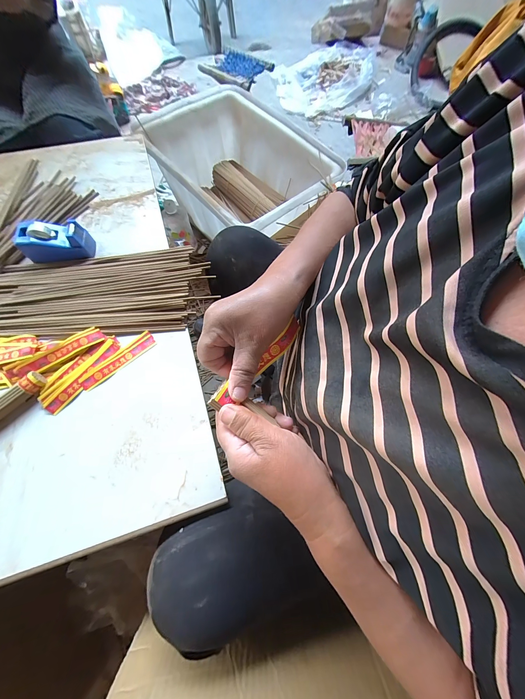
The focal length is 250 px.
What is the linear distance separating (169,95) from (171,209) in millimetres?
1082

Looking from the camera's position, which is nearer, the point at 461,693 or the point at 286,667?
the point at 461,693

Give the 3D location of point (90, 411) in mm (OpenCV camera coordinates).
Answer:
(-247, 89, 359)

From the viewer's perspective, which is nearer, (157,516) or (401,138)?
(401,138)

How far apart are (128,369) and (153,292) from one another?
0.134 m

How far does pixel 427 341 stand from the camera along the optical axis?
137 millimetres

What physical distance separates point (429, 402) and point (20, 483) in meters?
0.472

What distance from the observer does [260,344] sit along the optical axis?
21.2cm

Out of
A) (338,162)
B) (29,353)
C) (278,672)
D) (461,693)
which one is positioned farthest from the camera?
(338,162)

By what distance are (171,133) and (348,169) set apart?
0.605 meters

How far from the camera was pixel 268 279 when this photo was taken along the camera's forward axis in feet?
0.745

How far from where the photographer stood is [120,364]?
1.264ft

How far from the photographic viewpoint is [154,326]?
0.404 metres

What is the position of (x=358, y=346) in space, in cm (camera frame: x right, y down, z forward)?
(7.6, -0.2, 19.7)

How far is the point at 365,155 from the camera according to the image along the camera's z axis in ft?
2.474

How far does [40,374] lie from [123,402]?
0.134m

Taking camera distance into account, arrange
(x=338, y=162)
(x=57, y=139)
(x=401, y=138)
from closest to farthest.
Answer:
(x=401, y=138) → (x=57, y=139) → (x=338, y=162)

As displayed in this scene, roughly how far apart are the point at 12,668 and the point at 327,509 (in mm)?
684

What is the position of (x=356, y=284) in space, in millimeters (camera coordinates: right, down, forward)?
(72, -50, 190)

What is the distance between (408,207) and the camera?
0.176 metres

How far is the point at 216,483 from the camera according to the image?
1.086 feet

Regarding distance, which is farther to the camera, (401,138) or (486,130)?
(401,138)

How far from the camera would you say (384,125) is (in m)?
0.802
